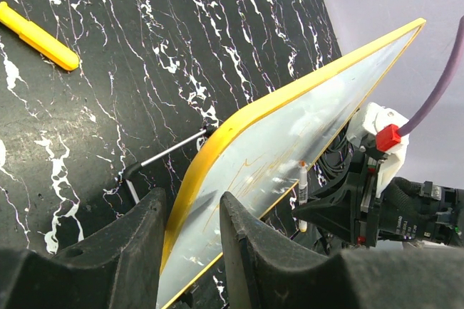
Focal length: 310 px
The thin metal rod at (145, 162), left or right of the fingertips, and how much? Round it.
Left 6 centimetres
How far away along the pointing direction is the thin metal rod at (145, 162) from the gripper fingertips? Round it.
14 centimetres
Please say whether the yellow-handled screwdriver lies to the right of the robot's hand.
No
